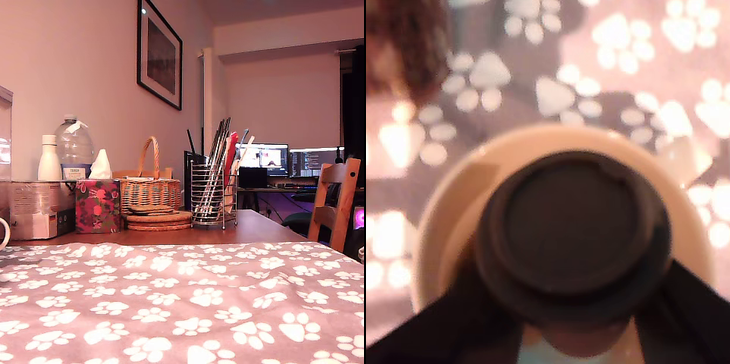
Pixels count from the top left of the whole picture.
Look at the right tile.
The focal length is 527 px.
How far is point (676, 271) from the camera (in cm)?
10.4
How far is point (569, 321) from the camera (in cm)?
8.2
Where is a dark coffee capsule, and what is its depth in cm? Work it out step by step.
Location: (573, 239)
Edges: (517, 314), (631, 167)
Apparent span = √((631 − 517)² + (314 − 167)²) = 186 px
Physical span ≈ 3.3 cm
Distance = focal length × physical span ÷ apparent span = 527 × 3.3 ÷ 186 = 9.3 cm
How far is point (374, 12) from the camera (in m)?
0.187
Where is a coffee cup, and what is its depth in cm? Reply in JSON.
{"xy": [440, 239], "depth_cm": 15.3}
